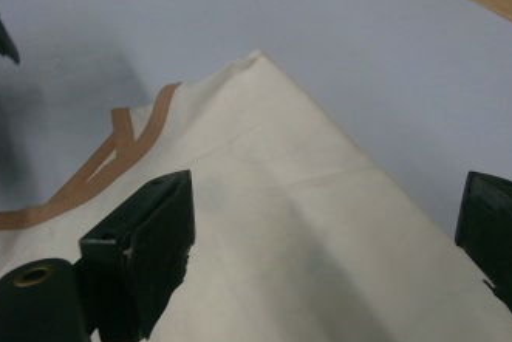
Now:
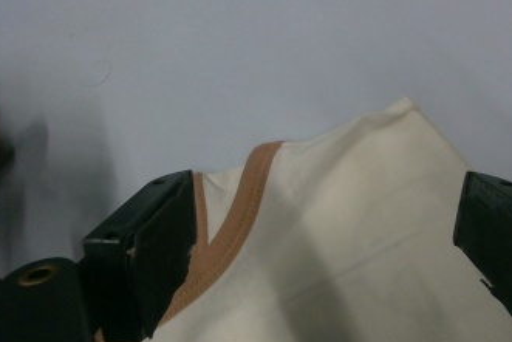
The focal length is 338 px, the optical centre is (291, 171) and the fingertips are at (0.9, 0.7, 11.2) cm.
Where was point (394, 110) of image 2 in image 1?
[250, 57]
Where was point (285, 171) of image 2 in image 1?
[181, 105]
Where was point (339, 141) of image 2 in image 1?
[216, 81]
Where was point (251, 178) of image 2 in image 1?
[160, 108]
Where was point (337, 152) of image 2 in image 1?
[215, 87]
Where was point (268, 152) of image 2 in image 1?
[170, 90]
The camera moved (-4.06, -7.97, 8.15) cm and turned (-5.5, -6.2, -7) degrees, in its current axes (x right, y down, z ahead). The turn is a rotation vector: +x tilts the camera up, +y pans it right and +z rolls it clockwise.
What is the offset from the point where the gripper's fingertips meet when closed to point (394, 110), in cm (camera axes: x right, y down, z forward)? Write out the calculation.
Match in image 1: (250, 57)
Lens distortion: small
Without the rotation = (250, 57) rotated by (5.5, 6.2, 7) degrees = (303, 18)
Disparity in y = 18 - 110 = -92 px
Pixels from centre = 18 - 171 = -153 px
Depth = (focal length · move down - pixels from centre · move ahead) / disparity = (338 · (-7.97) - (-153) · 8.15) / (-92) = (-2693.86 - (-1246.95)) / (-92) = -1446.91 / (-92) = 15.7 cm
Right of the camera = (x - centre x) · depth / focal length = (394 - 291) · 15.7 / 338 = 4.8 cm
Down from the camera = (y - centre y) · depth / focal length = (110 - 171) · 15.7 / 338 = -2.8 cm
Offset = (right, down, depth) - fingertips = (4.8, -2.8, 15.7) - (0.9, 0.7, 11.2) = (3.9, -3.5, 4.5) cm
Between the fingers? no
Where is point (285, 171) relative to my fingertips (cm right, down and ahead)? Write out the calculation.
Match in image 1: (181, 105)
Lens distortion: small
Without the rotation = (181, 105) rotated by (5.5, 6.2, 7) degrees = (229, 62)
Disparity in y = 62 - 171 = -109 px
Pixels from centre = 62 - 171 = -109 px
Depth = (focal length · move down - pixels from centre · move ahead) / disparity = (338 · (-7.97) - (-109) · 8.15) / (-109) = (-2693.86 - (-888.35)) / (-109) = -1805.51 / (-109) = 16.6 cm
Right of the camera = (x - centre x) · depth / focal length = (285 - 291) · 16.6 / 338 = -0.3 cm
Down from the camera = (y - centre y) · depth / focal length = (171 - 171) · 16.6 / 338 = 0.0 cm
Offset = (right, down, depth) - fingertips = (-0.3, 0.0, 16.6) - (0.9, 0.7, 11.2) = (-1.2, -0.7, 5.4) cm
Between the fingers? no
